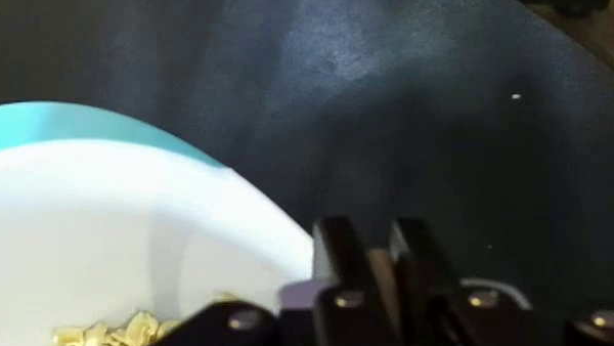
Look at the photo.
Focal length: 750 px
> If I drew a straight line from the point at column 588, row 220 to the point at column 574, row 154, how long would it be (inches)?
1.4in
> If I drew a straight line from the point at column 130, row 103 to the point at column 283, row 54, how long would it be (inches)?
3.9in
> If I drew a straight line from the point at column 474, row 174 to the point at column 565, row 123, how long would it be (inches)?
2.1in
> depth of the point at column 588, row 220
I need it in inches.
15.7in
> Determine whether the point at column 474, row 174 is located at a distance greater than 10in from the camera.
yes
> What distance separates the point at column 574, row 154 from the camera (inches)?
16.0in
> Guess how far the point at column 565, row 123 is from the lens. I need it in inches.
16.1in
